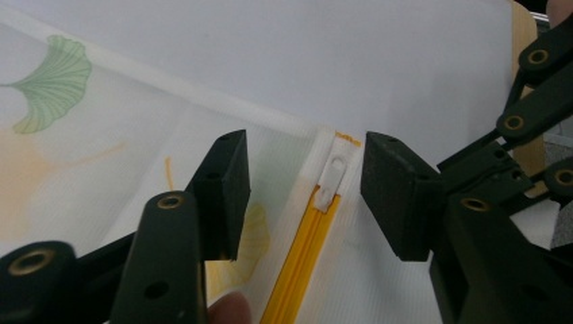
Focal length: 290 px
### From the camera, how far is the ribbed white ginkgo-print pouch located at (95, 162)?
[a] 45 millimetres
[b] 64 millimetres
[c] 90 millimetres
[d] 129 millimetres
[d]

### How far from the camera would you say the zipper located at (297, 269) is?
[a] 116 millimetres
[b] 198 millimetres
[a]

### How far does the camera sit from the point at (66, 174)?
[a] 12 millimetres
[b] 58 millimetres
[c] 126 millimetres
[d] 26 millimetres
[c]

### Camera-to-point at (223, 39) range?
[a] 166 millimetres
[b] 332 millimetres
[a]

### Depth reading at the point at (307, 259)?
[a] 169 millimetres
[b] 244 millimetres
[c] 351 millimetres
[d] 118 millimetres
[d]

